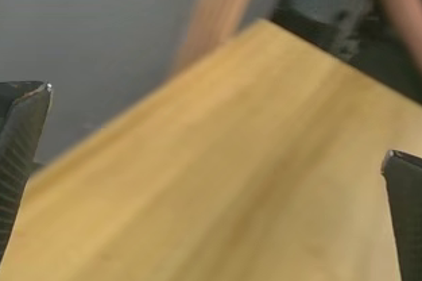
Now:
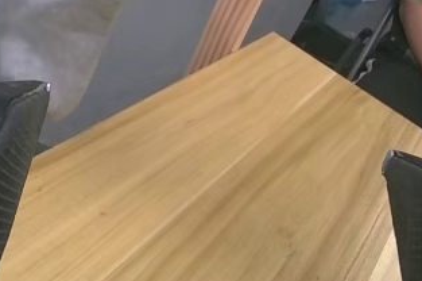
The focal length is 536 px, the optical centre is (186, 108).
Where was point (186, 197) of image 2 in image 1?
[200, 222]
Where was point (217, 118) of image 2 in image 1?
[219, 121]
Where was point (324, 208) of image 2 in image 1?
[355, 218]
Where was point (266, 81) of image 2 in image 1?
[264, 74]
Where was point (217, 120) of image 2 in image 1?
[219, 125]
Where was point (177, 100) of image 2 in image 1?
[171, 105]
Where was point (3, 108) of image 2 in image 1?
on the gripper
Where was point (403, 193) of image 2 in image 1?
on the gripper
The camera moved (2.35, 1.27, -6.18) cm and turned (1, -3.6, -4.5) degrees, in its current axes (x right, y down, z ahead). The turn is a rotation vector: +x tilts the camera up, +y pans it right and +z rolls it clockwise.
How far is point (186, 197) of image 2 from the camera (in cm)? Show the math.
In image 1: (200, 222)
Lens distortion: small
With the camera's turn undone = (200, 222) rotated by (-1, 3.6, 4.5) degrees = (224, 234)
Disparity in x = 224 - 186 = 38 px
Pixels from centre = 224 - 186 = 38 px
Depth = (focal length * move right - pixels from centre * move ahead) / disparity = (536 * 2.35 - 38 * (-6.18)) / 38 = (1259.6 - (-234.84)) / 38 = 1494.44 / 38 = 39.3 cm
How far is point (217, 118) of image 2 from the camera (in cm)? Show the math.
In image 1: (219, 121)
Lens distortion: small
With the camera's turn undone = (219, 121) rotated by (-1, 3.6, 4.5) degrees = (251, 134)
Disparity in x = 251 - 217 = 34 px
Pixels from centre = 251 - 186 = 65 px
Depth = (focal length * move right - pixels from centre * move ahead) / disparity = (536 * 2.35 - 65 * (-6.18)) / 34 = (1259.6 - (-401.7)) / 34 = 1661.3 / 34 = 48.9 cm
